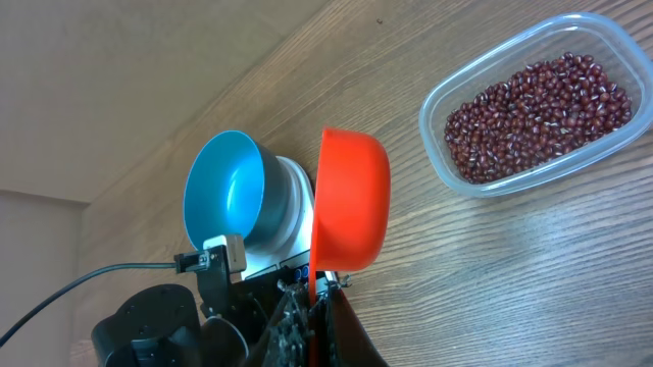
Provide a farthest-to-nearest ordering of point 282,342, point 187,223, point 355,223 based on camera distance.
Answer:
point 187,223 → point 355,223 → point 282,342

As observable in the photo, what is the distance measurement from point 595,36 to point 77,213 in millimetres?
1210

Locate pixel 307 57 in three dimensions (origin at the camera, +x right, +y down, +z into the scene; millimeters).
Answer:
(-26, -200, 532)

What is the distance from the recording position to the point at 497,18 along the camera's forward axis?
14.23 inches

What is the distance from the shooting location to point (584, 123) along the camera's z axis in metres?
0.258

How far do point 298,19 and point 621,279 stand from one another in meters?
0.532

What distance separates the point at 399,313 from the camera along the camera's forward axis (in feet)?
1.181

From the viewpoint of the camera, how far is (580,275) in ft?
0.903

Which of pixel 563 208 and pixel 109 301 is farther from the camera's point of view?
pixel 109 301

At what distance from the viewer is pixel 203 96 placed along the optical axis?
2.184ft

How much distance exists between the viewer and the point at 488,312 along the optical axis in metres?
0.310

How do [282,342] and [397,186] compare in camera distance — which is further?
[397,186]

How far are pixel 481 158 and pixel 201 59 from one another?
50.0 centimetres

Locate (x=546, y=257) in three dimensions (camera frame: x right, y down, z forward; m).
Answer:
(0.198, 0.067, 0.292)

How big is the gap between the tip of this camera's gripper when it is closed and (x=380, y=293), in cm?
30.5

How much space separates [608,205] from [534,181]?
0.258 ft

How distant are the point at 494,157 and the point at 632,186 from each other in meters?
0.106

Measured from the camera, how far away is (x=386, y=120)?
42.0cm

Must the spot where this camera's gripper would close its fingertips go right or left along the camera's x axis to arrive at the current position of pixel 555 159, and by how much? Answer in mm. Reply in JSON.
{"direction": "right", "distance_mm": 170}

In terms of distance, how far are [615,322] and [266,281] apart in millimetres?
318

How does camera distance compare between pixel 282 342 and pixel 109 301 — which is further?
pixel 109 301

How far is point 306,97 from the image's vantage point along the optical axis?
0.515 metres

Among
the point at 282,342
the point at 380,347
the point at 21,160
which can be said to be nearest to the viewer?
the point at 282,342

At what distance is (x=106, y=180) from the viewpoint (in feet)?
2.867

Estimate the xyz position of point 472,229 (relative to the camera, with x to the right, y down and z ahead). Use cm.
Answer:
(15.0, 4.9, 33.3)

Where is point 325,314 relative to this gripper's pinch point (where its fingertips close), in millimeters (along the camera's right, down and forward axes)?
(1, -4, -19)

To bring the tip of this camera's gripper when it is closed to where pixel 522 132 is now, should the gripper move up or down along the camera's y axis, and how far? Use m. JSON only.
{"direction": "up", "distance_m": 0.078}
